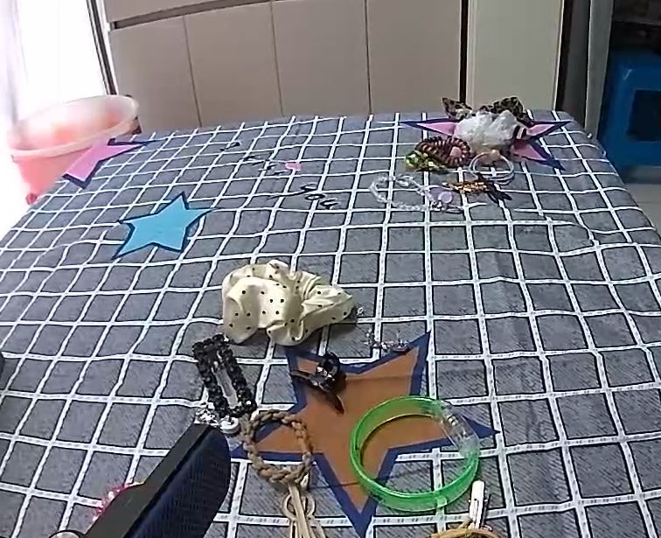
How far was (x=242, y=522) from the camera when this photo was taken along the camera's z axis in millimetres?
285

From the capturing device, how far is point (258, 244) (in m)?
0.52

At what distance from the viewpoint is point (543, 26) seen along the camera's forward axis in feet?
4.49

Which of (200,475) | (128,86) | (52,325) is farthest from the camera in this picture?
(128,86)

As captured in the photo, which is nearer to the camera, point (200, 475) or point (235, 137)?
point (200, 475)

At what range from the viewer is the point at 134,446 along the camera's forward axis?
339 millimetres

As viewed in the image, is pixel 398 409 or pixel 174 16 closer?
pixel 398 409

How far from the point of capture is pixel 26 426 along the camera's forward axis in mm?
361

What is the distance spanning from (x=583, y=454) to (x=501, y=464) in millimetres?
51

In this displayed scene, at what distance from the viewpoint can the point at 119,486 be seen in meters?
0.31

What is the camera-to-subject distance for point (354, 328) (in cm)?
41.1

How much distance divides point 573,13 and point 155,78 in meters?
1.35

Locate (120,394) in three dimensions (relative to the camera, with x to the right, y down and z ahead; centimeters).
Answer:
(-16.3, 9.2, 37.8)

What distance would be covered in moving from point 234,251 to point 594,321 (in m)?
0.33

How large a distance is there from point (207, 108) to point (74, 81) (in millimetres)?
473

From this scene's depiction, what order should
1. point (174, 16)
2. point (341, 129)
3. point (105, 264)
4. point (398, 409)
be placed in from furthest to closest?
point (174, 16), point (341, 129), point (105, 264), point (398, 409)

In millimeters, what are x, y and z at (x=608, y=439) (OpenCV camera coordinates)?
(168, 107, 288)

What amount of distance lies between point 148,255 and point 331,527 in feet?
1.16

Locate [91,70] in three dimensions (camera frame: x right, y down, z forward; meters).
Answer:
(-0.820, -0.636, 1.572)

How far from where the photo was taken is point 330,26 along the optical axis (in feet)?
5.09

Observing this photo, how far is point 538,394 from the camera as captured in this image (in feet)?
1.09

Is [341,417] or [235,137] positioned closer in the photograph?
[341,417]

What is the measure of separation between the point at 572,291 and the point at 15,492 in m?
0.46
